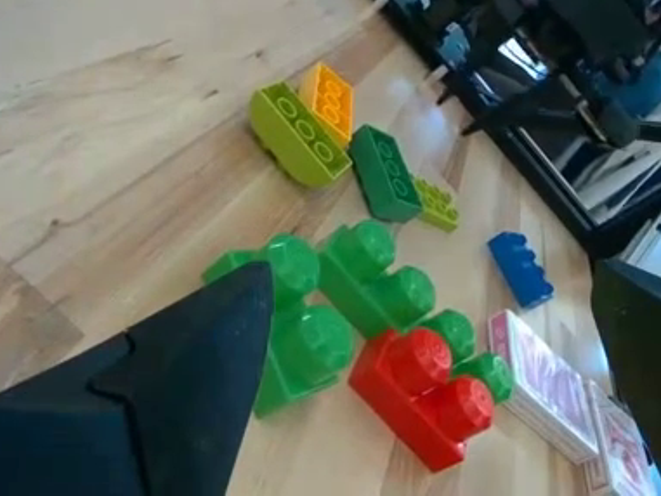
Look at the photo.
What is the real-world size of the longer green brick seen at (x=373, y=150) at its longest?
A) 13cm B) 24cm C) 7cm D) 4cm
C)
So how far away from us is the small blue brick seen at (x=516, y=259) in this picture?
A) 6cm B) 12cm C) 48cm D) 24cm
C)
